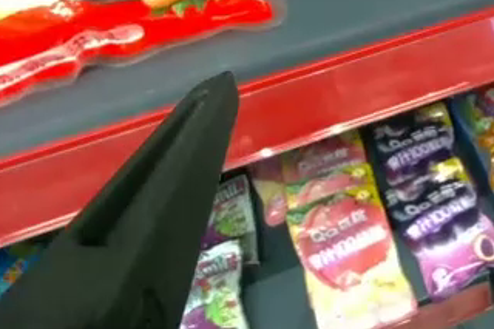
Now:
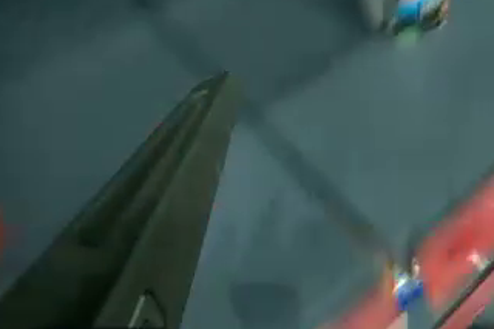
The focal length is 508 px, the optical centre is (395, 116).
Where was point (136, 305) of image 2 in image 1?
on the gripper
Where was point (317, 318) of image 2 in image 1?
out of view
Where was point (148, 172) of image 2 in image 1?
on the gripper
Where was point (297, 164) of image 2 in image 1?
out of view
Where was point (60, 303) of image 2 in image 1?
on the gripper
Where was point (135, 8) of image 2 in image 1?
out of view
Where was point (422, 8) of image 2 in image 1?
out of view
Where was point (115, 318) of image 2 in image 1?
on the gripper
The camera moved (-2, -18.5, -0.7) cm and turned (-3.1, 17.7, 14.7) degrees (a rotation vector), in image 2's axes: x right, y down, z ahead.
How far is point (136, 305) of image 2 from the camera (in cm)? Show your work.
In image 1: it moves with the camera, so can't triangulate
Estimated depth ≈ 7.6 cm
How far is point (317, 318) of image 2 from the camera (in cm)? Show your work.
In image 1: out of view, so can't triangulate
Estimated depth ≈ 27.1 cm
